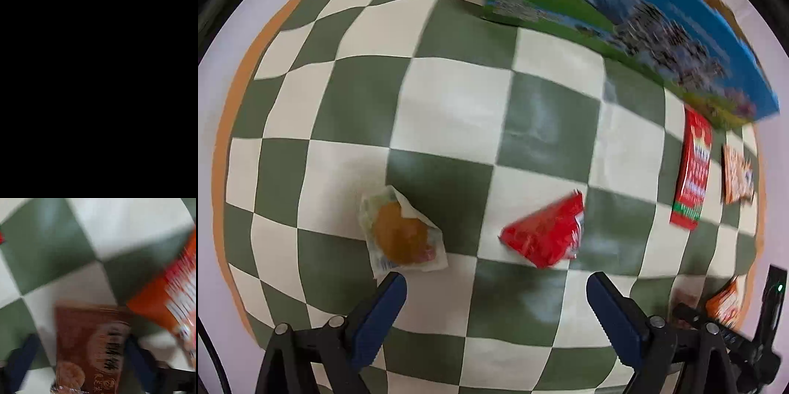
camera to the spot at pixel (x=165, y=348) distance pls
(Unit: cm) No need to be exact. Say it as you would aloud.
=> twelve centimetres
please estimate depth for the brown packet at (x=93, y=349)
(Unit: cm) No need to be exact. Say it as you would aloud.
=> eleven centimetres
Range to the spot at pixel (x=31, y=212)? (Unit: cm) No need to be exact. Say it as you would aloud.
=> ten centimetres
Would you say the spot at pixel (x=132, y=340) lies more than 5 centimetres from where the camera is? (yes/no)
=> yes
